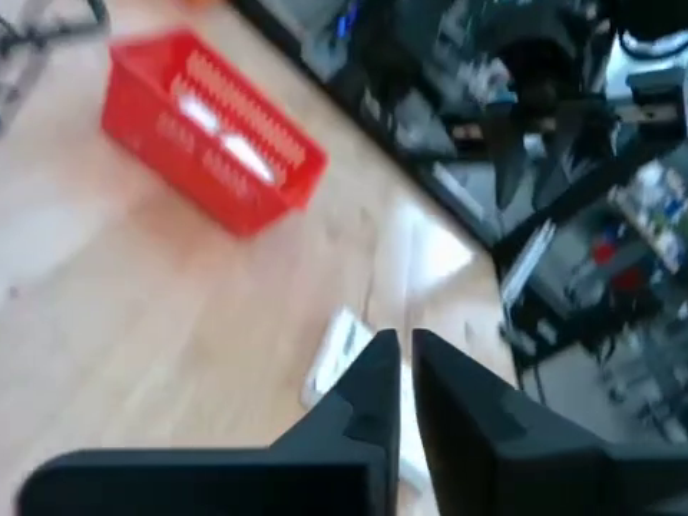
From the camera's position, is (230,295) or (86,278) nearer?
(86,278)

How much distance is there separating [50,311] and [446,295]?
419 mm

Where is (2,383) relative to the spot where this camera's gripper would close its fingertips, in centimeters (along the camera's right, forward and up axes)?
(-14.9, 7.7, -3.0)

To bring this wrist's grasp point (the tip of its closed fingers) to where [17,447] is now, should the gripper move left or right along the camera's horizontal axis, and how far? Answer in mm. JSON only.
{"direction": "left", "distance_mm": 136}

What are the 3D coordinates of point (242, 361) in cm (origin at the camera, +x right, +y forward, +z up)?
(-6.0, 27.6, -6.2)

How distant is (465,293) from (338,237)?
8.71 inches

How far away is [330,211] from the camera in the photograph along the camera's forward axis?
0.47 m

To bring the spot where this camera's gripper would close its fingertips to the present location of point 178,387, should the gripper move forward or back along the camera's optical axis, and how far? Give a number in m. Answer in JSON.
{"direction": "forward", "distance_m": 0.128}

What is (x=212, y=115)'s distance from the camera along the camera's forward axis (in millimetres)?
379

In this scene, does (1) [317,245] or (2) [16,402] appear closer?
(2) [16,402]

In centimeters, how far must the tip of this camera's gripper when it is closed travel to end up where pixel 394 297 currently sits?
35.0

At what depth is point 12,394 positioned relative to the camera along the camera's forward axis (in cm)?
18.5

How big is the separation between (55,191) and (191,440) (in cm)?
15.5

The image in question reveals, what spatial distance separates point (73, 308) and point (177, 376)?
5.9cm

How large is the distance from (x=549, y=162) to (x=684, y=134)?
0.09 m

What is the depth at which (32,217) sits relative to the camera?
0.24 m

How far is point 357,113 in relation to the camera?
0.69 metres

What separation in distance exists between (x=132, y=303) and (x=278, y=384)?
3.80 inches

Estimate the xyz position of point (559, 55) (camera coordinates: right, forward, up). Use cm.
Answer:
(15.3, 32.5, 14.4)

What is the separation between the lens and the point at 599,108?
31.7 cm

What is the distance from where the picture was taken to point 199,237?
31.7cm

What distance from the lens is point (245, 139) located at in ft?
1.30

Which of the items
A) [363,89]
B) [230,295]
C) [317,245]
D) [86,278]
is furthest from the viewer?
[363,89]

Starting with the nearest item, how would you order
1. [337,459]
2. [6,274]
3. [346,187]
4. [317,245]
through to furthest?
[337,459] → [6,274] → [317,245] → [346,187]

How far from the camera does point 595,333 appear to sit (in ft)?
2.65

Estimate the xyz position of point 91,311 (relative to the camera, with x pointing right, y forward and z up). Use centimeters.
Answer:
(-12.4, 23.0, -2.6)

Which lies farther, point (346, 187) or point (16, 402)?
point (346, 187)
